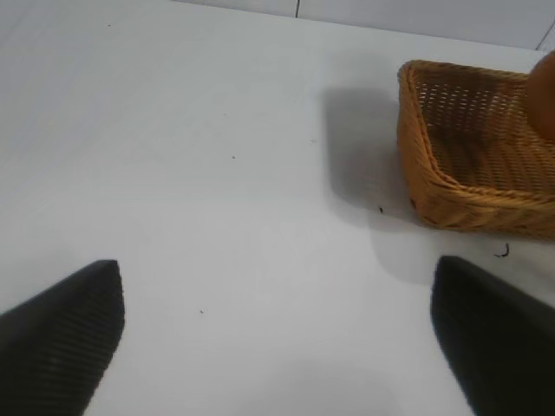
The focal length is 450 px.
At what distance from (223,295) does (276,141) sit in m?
0.203

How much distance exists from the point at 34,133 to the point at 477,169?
19.14 inches

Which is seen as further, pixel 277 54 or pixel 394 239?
pixel 277 54

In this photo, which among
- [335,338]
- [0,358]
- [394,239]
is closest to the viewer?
[0,358]

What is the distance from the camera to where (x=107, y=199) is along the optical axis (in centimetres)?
44.1

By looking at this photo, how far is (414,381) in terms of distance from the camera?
0.369m

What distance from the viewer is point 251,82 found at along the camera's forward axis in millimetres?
584

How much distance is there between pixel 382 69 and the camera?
0.640 meters

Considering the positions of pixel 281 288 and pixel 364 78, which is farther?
pixel 364 78

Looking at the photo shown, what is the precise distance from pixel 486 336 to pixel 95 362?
90mm

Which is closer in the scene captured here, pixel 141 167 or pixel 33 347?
pixel 33 347

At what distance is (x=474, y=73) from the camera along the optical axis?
0.495 metres

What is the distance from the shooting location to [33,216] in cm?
41.9

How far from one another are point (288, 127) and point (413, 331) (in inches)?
10.64

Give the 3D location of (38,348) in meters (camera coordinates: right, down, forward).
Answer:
(-0.045, 0.028, 0.084)

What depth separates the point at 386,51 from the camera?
0.669 metres

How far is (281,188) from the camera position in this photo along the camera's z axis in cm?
47.9

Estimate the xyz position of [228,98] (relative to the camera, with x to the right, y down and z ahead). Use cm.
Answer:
(-6.8, -12.2, 55.8)

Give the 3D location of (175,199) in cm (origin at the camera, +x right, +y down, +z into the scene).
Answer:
(-10.8, 0.4, 45.2)

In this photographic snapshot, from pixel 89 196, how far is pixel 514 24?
658mm

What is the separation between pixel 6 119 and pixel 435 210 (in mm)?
460

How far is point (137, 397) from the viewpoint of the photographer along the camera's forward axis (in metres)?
0.335

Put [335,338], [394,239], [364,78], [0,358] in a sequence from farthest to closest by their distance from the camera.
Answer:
[364,78] > [394,239] > [335,338] > [0,358]
